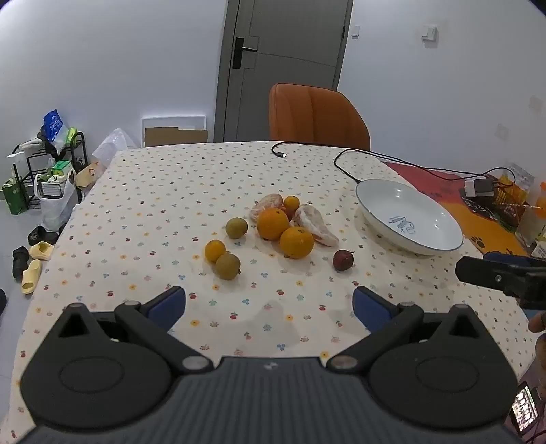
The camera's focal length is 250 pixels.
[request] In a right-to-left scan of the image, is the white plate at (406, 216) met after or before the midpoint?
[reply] before
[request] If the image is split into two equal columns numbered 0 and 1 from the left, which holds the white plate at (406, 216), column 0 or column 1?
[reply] column 1
